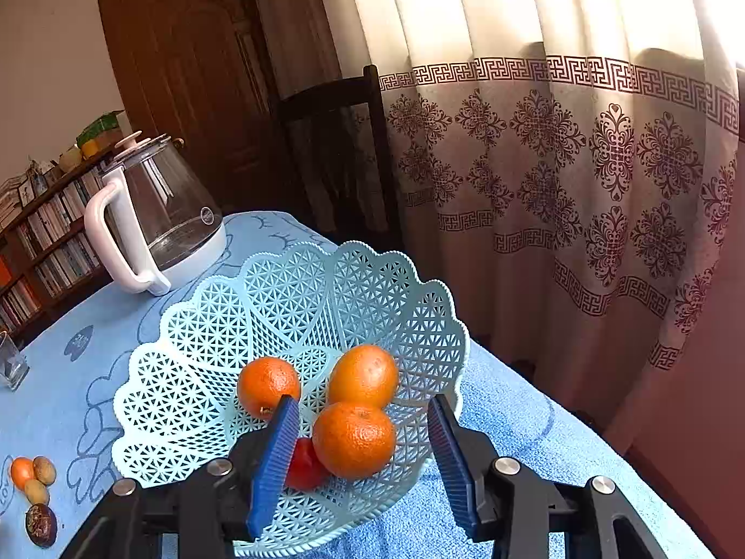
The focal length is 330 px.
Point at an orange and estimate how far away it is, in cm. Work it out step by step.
Position in the image: (353, 435)
Edge pixels: (312, 435), (394, 447)
Size in the image = sqrt((394 - 312)**2 + (447 - 435)**2) = 83 px
Physical size ~ 3.9 cm
Depth = focal length * physical size / size in the image = 330 * 3.9 / 83 = 15.5 cm
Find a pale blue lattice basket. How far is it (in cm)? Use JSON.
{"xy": [302, 305], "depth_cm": 25.9}
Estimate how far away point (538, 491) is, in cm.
6.1
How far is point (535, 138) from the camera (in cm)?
55.6
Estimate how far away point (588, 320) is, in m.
0.53
